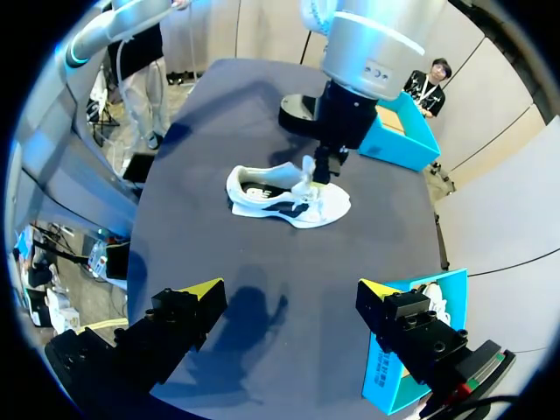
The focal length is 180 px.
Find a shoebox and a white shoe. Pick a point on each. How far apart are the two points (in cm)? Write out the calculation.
Shoebox: pixel (411, 148), depth ≈ 48.8 cm
White shoe: pixel (283, 181), depth ≈ 40.7 cm
Gap across the image ≈ 44.2 cm
Depth gap = 48.8 − 40.7 = 8.1 cm
Distance = √(gap across the image² + depth gap²) = √(44.2² + 8.1²) = 44.9 cm
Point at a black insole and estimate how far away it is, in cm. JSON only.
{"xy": [267, 192], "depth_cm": 41.5}
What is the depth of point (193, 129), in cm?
47.8
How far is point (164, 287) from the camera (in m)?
0.333
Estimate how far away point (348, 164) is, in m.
0.538
